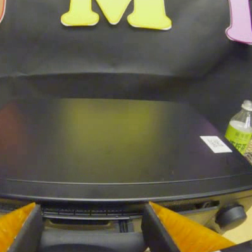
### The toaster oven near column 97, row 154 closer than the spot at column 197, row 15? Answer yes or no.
yes

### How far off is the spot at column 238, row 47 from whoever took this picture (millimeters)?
approximately 634 millimeters

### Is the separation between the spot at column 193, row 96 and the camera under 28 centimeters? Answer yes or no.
no

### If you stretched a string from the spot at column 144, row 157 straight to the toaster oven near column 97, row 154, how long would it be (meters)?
approximately 0.045 meters

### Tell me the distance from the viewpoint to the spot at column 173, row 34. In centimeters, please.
approximately 58.8 centimeters

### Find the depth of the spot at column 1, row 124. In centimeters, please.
approximately 22.4 centimeters

